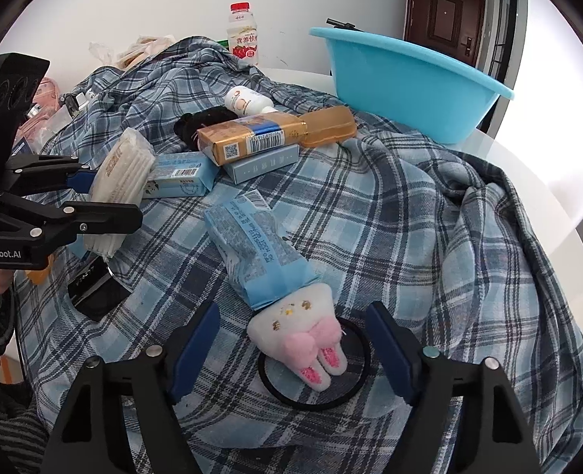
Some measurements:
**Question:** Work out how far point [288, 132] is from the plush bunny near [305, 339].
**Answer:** approx. 16.2cm

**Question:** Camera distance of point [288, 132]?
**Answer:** approx. 18.6cm

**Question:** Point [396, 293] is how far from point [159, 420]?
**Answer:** approx. 13.4cm

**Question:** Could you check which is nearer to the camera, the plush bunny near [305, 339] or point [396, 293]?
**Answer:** the plush bunny near [305, 339]

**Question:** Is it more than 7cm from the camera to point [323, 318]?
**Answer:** yes

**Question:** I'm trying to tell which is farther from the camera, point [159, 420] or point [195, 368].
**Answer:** point [195, 368]

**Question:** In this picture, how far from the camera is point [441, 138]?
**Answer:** approx. 23.0cm

